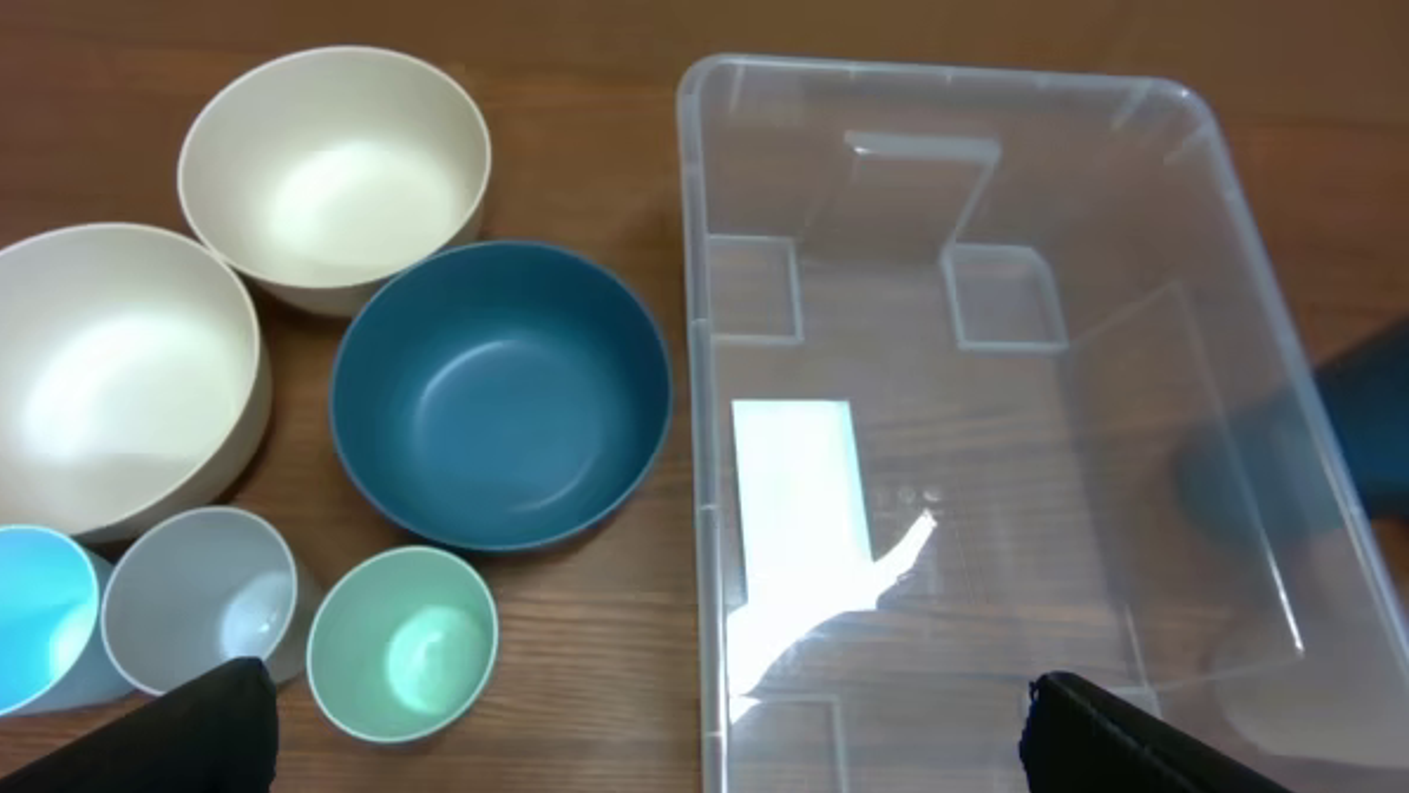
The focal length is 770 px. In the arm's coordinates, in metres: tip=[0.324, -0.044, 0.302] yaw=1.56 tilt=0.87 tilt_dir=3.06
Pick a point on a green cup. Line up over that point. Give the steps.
Green cup: pixel (404, 624)
Where the gripper would land: (594, 747)
Offset right in the image ≈ -0.099 m
Offset up in the image ≈ 0.057 m
Image right, in the arm's axes = (cos(yaw), sin(yaw)) = (cos(1.56), sin(1.56)) = (0.011, 1.000)
Image up, in the arm's axes = (-sin(yaw), cos(yaw)) = (-1.000, 0.011)
Move = offset right × image right + offset up × image up = -0.099 × (0.011, 1.000) + 0.057 × (-1.000, 0.011) = (-0.058, -0.098) m
New position = tip + move = (0.324, -0.044) + (-0.058, -0.098) = (0.266, -0.142) m
Length of the move = √((-0.058)² + (-0.098)²) = 0.114 m
Lined up already (within 0.02 m)? 0.114 ≥ 0.02, so no
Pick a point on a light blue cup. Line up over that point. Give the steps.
Light blue cup: pixel (1, 628)
Where the gripper would land: (594, 747)
Offset right in the image ≈ -0.274 m
Offset up in the image ≈ 0.045 m
Image right, in the arm's axes = (cos(yaw), sin(yaw)) = (cos(1.56), sin(1.56)) = (0.011, 1.000)
Image up, in the arm's axes = (-sin(yaw), cos(yaw)) = (-1.000, 0.011)
Move = offset right × image right + offset up × image up = -0.274 × (0.011, 1.000) + 0.045 × (-1.000, 0.011) = (-0.048, -0.274) m
New position = tip + move = (0.324, -0.044) + (-0.048, -0.274) = (0.276, -0.318) m
Length of the move = √((-0.048)² + (-0.274)²) = 0.278 m
Lined up already (within 0.02 m)? 0.278 ≥ 0.02, so no
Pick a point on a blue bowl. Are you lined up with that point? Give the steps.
Blue bowl: pixel (499, 392)
Where the gripper would land: (594, 747)
Offset right in the image ≈ -0.064 m
Offset up in the image ≈ 0.190 m
Image right, in the arm's axes = (cos(yaw), sin(yaw)) = (cos(1.56), sin(1.56)) = (0.011, 1.000)
Image up, in the arm's axes = (-sin(yaw), cos(yaw)) = (-1.000, 0.011)
Move = offset right × image right + offset up × image up = -0.064 × (0.011, 1.000) + 0.190 × (-1.000, 0.011) = (-0.191, -0.062) m
New position = tip + move = (0.324, -0.044) + (-0.191, -0.062) = (0.133, -0.106) m
Length of the move = √((-0.191)² + (-0.062)²) = 0.201 m
Lined up (within 0.02 m)? 0.201 ≥ 0.02, so no
